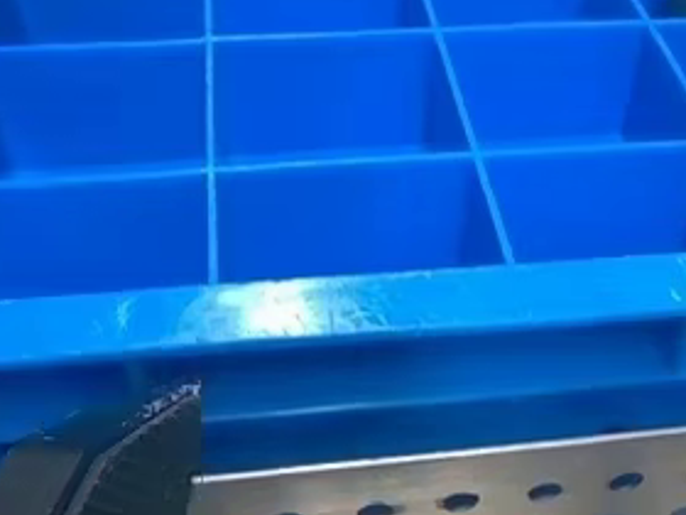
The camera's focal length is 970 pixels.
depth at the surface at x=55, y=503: 7.1 centimetres
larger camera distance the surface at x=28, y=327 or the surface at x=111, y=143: the surface at x=111, y=143
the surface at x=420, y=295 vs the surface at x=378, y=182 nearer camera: the surface at x=420, y=295
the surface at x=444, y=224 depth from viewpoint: 21.6 centimetres
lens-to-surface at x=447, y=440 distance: 17.6 centimetres
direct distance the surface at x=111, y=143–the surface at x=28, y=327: 10.9 centimetres
